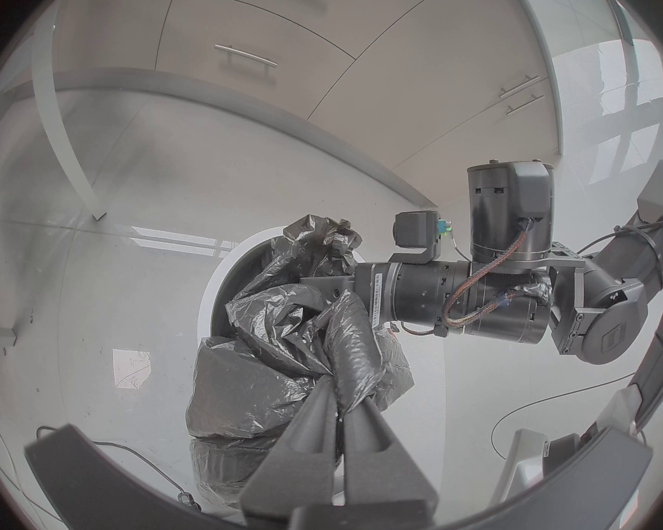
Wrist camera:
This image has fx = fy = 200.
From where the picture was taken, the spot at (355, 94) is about 0.431 m away.
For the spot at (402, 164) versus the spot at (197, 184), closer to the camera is the spot at (197, 184).
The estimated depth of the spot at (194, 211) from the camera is 0.372 m.
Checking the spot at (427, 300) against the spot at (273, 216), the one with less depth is the spot at (427, 300).
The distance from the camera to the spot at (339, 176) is 0.698 m.
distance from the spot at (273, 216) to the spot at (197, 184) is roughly 0.203 m
